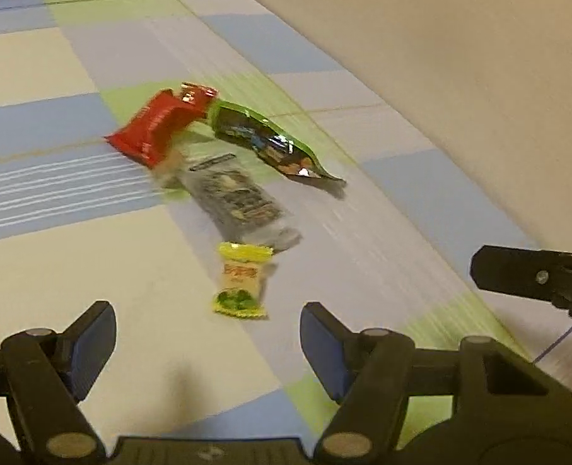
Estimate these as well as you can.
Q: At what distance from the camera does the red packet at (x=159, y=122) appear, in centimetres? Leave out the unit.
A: 32.6
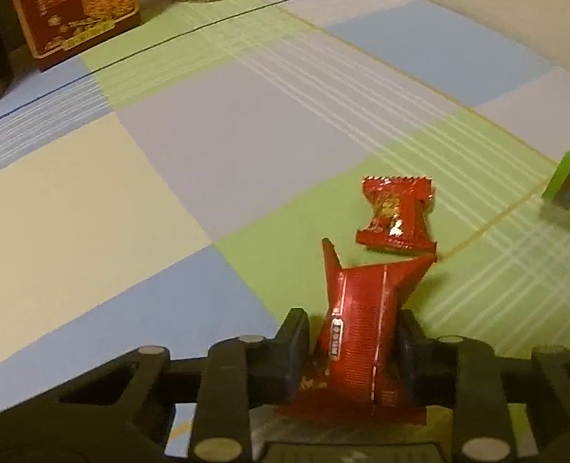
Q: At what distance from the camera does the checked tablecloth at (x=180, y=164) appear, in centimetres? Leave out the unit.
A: 25.0
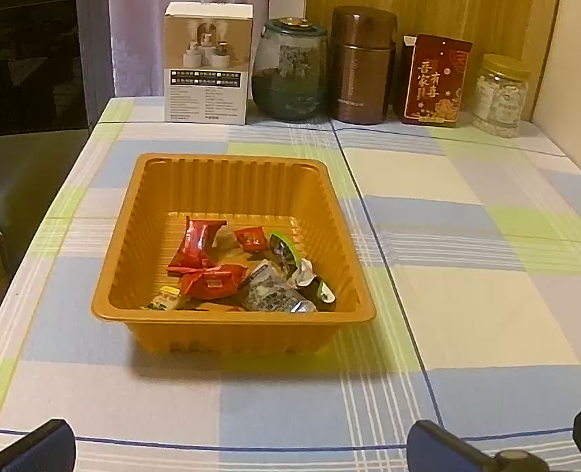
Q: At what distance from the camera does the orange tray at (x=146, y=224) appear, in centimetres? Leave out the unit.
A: 50.1
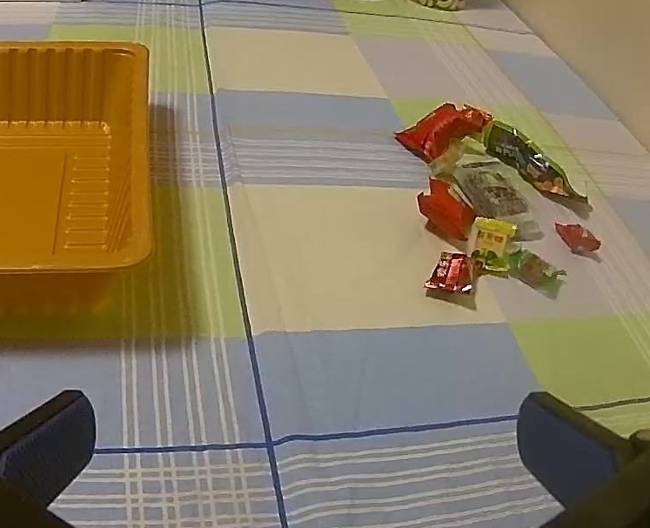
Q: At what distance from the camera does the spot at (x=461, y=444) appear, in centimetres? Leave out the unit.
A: 35.8
